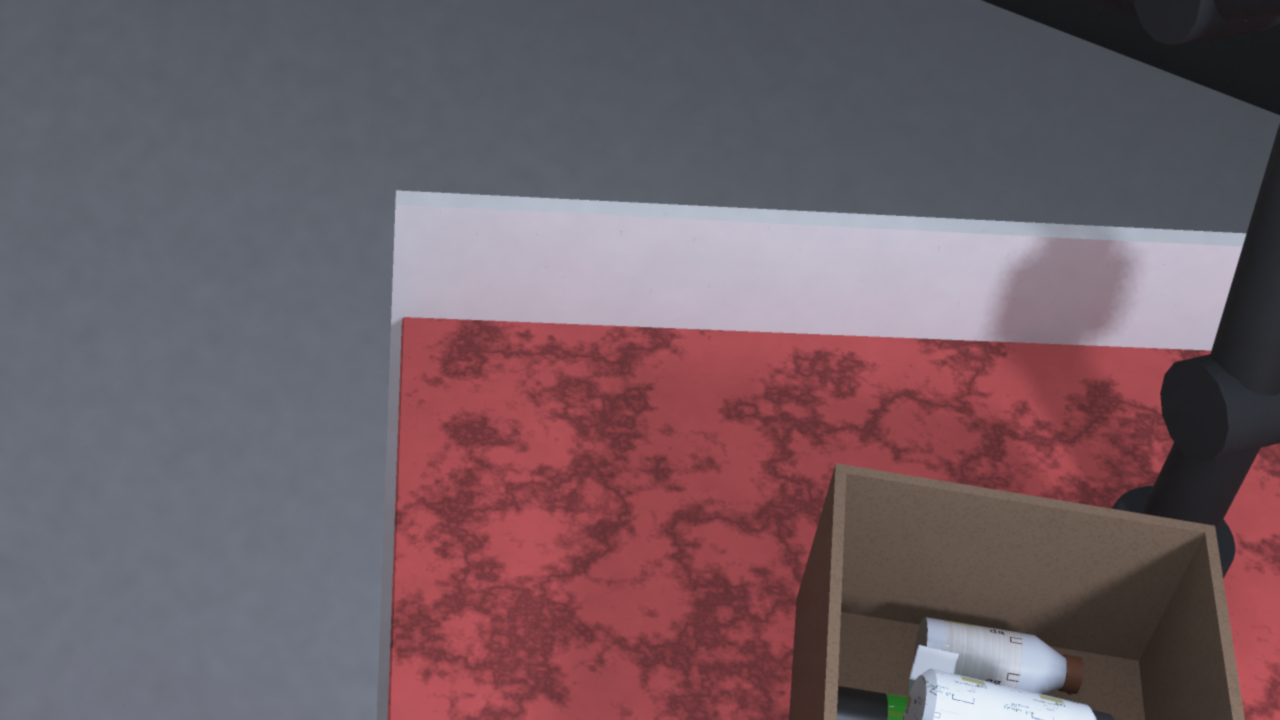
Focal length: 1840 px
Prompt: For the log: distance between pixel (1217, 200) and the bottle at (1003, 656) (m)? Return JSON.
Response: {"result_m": 2.10}

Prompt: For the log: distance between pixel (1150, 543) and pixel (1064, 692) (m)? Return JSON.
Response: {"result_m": 0.15}

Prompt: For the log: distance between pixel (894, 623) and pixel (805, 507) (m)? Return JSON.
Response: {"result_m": 0.14}

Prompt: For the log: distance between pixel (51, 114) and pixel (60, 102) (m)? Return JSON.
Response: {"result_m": 0.04}

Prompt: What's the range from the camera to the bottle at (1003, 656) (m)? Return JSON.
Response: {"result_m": 1.46}

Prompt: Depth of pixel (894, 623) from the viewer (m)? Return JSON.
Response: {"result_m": 1.54}

